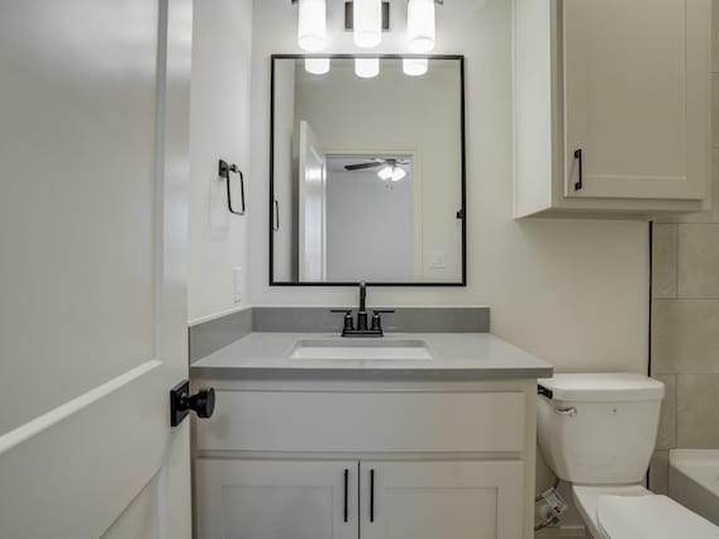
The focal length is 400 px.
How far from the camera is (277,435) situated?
1014 millimetres

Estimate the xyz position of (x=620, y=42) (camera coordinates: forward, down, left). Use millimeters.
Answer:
(1219, -701, -807)

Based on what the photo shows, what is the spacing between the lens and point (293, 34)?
158cm

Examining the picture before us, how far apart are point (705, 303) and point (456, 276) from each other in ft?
3.15

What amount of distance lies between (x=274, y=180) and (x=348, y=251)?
410mm

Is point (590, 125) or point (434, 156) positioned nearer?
point (590, 125)

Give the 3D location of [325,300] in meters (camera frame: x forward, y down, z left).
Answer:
(1.57, 0.12, 0.13)

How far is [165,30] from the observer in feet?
1.97

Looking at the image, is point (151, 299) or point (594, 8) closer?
point (151, 299)

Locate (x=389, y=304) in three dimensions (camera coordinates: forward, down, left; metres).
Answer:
(1.56, 0.14, -0.12)

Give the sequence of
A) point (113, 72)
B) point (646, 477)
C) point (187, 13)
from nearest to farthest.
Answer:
point (113, 72) → point (187, 13) → point (646, 477)

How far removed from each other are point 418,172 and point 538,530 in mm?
1429

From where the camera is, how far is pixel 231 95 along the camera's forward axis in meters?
1.35

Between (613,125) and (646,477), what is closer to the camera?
(613,125)

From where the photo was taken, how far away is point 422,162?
1.56m

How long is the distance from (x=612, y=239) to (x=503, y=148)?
555 millimetres

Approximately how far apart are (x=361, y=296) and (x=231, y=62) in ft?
3.03

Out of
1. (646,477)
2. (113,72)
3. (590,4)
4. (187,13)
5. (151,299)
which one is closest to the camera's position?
(113,72)

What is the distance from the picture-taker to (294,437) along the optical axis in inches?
39.9

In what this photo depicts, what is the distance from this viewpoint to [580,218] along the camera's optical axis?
1.52 metres

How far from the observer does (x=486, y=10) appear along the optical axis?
1562mm

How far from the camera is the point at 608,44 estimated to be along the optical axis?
48.0 inches

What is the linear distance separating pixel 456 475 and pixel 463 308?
66 cm
